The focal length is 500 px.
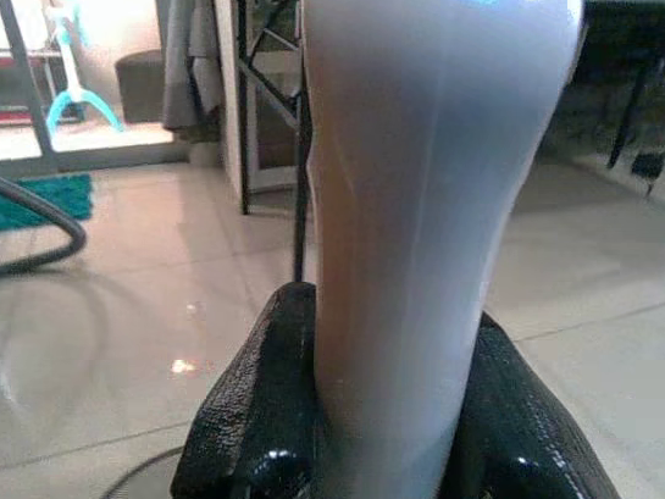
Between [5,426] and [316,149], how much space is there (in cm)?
96.4

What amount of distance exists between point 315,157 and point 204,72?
1.444m

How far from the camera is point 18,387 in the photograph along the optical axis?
858 mm

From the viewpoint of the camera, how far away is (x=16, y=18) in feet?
4.332

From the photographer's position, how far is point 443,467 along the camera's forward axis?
0.215ft

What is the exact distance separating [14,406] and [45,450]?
11.4cm

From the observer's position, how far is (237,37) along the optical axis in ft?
3.847

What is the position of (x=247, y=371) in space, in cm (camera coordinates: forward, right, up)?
(6.4, -1.1, -1.6)

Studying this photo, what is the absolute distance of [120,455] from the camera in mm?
773

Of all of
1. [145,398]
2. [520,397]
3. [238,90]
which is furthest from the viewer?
[238,90]

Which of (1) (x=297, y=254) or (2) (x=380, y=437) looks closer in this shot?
(2) (x=380, y=437)

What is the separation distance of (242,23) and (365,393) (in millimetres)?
1222

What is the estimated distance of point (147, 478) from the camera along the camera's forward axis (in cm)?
51.6

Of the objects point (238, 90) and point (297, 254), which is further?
point (238, 90)

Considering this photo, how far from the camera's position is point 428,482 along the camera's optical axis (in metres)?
0.066

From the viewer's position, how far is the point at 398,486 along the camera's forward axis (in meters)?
0.066

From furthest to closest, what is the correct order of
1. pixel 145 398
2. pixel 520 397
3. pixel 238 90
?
1. pixel 238 90
2. pixel 145 398
3. pixel 520 397

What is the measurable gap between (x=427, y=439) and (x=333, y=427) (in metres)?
0.012

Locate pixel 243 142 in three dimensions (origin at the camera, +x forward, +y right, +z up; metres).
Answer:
(1.306, -0.233, 0.280)

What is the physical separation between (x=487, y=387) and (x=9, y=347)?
1.085 metres

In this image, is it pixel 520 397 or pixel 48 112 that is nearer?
pixel 520 397

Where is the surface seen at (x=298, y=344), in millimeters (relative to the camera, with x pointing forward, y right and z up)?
(68, -5, -13)

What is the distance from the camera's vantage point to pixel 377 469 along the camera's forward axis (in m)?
0.065
